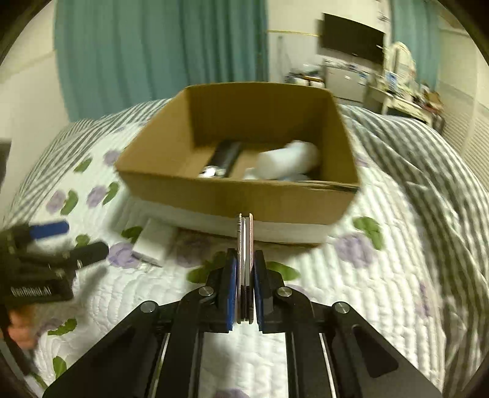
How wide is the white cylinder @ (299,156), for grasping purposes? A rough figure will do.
0.03 m
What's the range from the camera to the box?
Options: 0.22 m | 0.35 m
0.22 m
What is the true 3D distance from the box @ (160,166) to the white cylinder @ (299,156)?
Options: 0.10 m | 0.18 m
0.18 m
